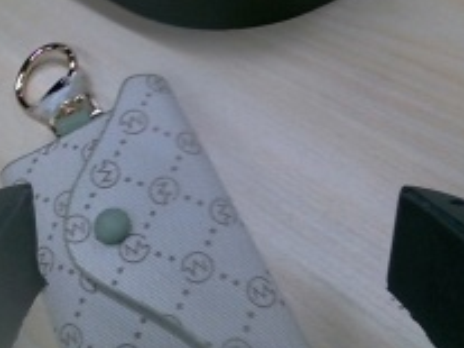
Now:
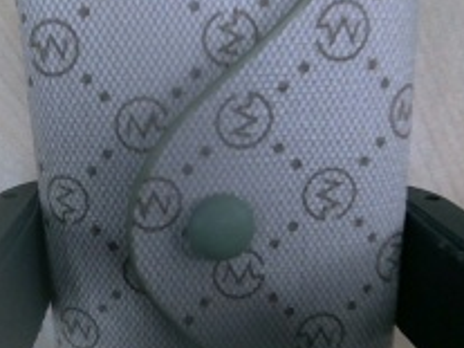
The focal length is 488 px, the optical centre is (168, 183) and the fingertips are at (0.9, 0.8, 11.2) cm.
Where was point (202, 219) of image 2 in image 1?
[100, 224]
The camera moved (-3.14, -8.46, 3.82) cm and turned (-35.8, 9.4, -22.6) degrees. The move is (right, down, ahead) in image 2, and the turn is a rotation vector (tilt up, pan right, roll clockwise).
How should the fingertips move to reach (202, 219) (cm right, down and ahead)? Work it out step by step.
Match in image 1: (100, 224)
Lens distortion: small
Without the rotation = (100, 224) rotated by (35.8, -9.4, 22.6) degrees = (52, -166)
Parallax in y = -166 - 219 = -385 px
Pixels from centre = -166 - 183 = -349 px
Depth = (focal length * move down - pixels from centre * move ahead) / parallax = (488 * (-8.46) - (-349) * 3.82) / (-385) = (-4128.48 - (-1333.18)) / (-385) = -2795.3 / (-385) = 7.3 cm
Right of the camera = (x - centre x) * depth / focal length = (202 - 168) * 7.3 / 488 = 0.5 cm
Down from the camera = (y - centre y) * depth / focal length = (219 - 183) * 7.3 / 488 = 0.5 cm
Offset = (right, down, depth) - fingertips = (0.5, 0.5, 7.3) - (0.9, 0.8, 11.2) = (-0.4, -0.3, -3.9) cm
Between the fingers? maybe
